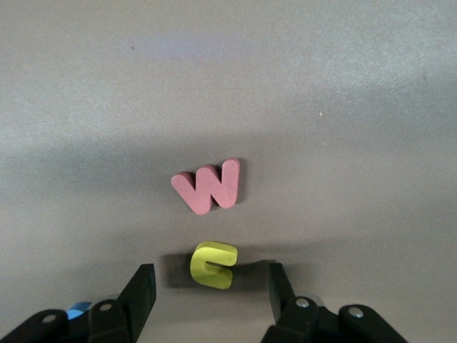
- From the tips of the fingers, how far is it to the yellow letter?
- about 1.1 centimeters
